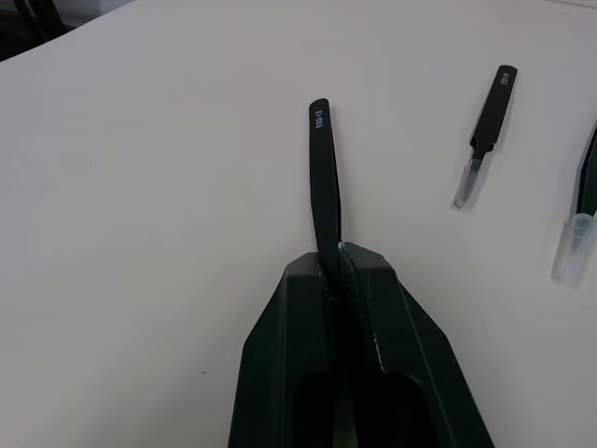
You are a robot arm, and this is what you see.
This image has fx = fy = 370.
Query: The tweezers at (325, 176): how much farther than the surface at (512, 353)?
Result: 1.3 inches
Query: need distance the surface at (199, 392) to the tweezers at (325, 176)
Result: 2.7 inches
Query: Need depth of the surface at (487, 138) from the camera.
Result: 5.2 inches
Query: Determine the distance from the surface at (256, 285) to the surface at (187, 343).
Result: 0.8 inches
